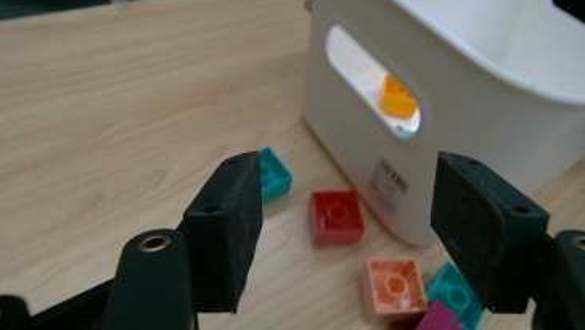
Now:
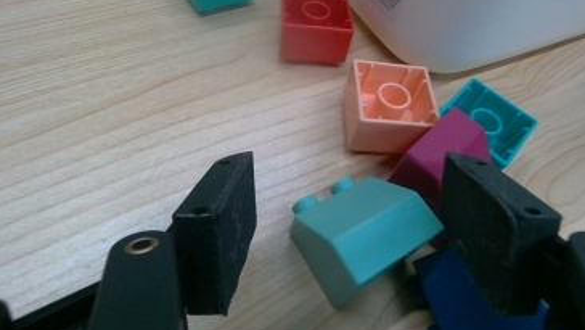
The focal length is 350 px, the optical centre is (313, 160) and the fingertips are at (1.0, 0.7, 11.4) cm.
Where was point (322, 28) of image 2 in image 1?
[342, 230]
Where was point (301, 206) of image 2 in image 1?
out of view
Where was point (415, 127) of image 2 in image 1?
[410, 314]
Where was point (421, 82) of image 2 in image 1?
[413, 271]
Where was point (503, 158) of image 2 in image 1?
[469, 329]
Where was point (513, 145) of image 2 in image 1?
[476, 318]
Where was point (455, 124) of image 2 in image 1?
[438, 315]
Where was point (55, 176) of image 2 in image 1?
out of view
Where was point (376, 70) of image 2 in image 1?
[383, 265]
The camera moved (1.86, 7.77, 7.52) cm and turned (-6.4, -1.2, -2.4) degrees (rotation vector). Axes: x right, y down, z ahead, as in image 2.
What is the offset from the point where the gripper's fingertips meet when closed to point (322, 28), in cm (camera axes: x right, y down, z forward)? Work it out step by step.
In image 1: (342, 230)
Lens distortion: small
With the camera's turn undone = (342, 230) rotated by (6.4, 1.2, 2.4) degrees = (347, 191)
Disparity in y = 191 - 28 = 163 px
Pixels from centre = 191 - 160 = 31 px
Depth = (focal length * move down - pixels from centre * move ahead) / disparity = (350 * 7.77 - 31 * 7.52) / 163 = (2719.5 - 233.12) / 163 = 2486.38 / 163 = 15.3 cm
Right of the camera = (x - centre x) * depth / focal length = (322 - 313) * 15.3 / 350 = 0.4 cm
Down from the camera = (y - centre y) * depth / focal length = (28 - 160) * 15.3 / 350 = -5.8 cm
Offset = (right, down, depth) - fingertips = (0.4, -5.8, 15.3) - (1.0, 0.7, 11.4) = (-0.6, -6.5, 3.9) cm
Is that point where the fingertips would close? no
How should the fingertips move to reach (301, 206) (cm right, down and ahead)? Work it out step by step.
In image 1: out of view, so can't triangulate
Depth ≈ 11.3 cm
Right of the camera = (x - centre x) * depth / focal length = (301 - 313) * 11.3 / 350 = -0.4 cm
Down from the camera = (y - centre y) * depth / focal length = (206 - 160) * 11.3 / 350 = 1.5 cm
Offset = (right, down, depth) - fingertips = (-0.4, 1.5, 11.3) - (1.0, 0.7, 11.4) = (-1.4, 0.8, -0.1) cm
Is that point where the fingertips would close? yes
